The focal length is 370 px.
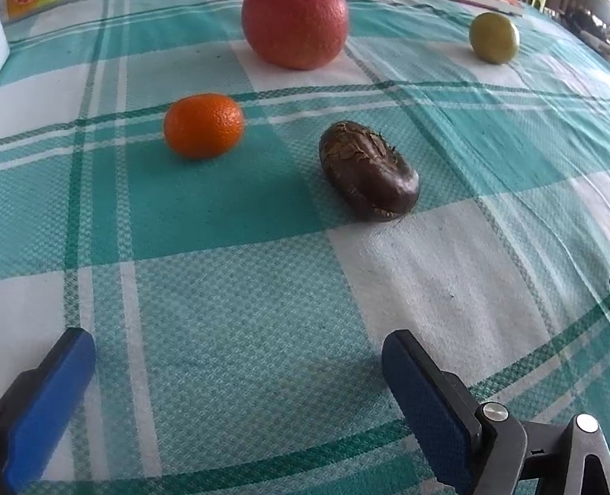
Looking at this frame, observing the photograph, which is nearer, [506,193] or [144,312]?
[144,312]

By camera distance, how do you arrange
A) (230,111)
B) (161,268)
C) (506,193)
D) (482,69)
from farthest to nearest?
(482,69) > (506,193) > (230,111) > (161,268)

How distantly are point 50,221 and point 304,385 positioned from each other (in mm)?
119

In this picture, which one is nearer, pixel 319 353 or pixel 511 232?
pixel 319 353

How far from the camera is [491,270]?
146 mm

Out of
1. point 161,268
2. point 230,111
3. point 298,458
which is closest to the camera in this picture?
point 298,458

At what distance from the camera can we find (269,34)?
187mm

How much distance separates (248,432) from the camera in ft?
0.328

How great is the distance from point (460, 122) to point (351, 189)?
0.123 metres

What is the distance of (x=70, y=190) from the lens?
0.139 m

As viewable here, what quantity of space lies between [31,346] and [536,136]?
1.012ft

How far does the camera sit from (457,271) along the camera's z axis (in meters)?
0.143

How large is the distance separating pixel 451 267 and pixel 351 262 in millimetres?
43

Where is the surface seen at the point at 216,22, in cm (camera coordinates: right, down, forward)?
(-6.4, -18.0, 25.3)

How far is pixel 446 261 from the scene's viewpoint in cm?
14.5

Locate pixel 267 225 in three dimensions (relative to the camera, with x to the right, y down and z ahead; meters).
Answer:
(-0.014, -0.008, 0.143)

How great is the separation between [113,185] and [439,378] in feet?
0.471

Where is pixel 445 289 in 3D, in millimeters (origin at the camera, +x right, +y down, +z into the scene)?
(55, 16, 137)

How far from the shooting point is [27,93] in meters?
0.179

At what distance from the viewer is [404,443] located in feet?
0.338

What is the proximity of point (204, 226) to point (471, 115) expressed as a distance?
0.188 meters

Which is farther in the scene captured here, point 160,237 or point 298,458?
point 160,237

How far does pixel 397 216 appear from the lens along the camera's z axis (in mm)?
143
